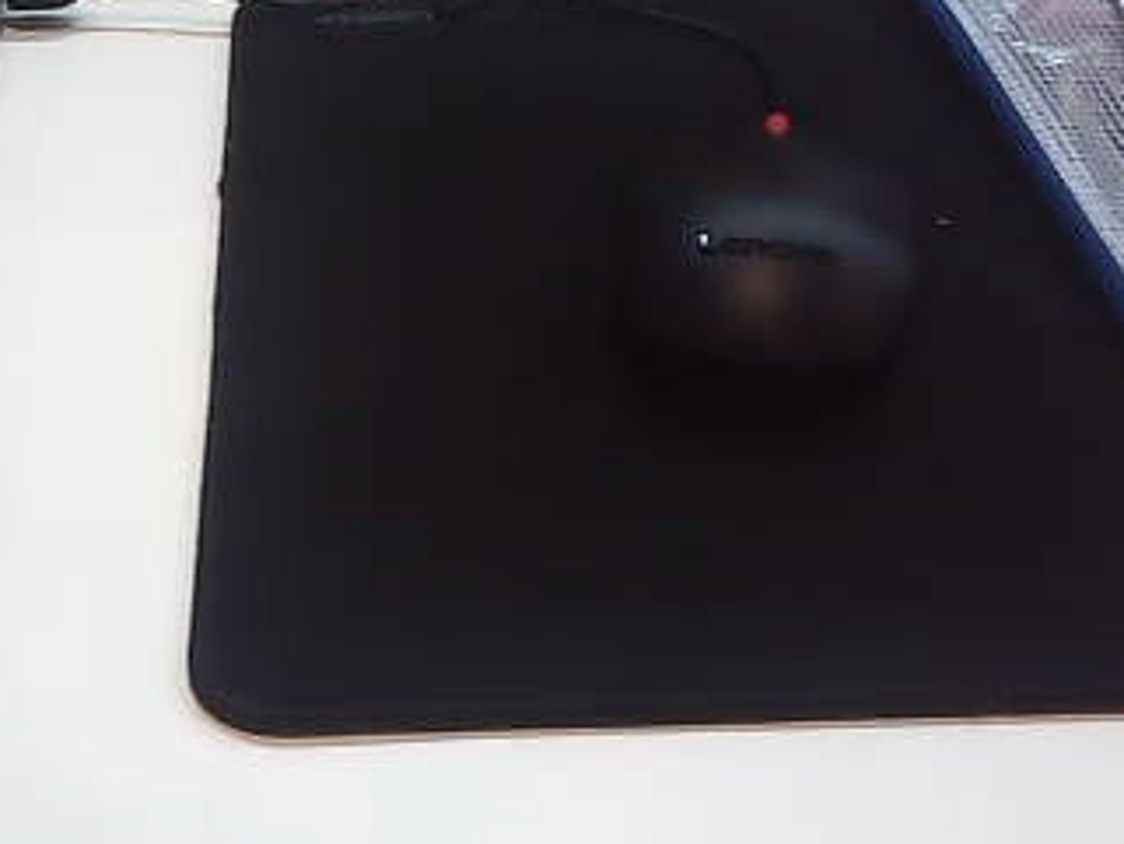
Question: Grasp planning: width of the mouse at <772, 260> in cm? Just the number.
Answer: 5.9

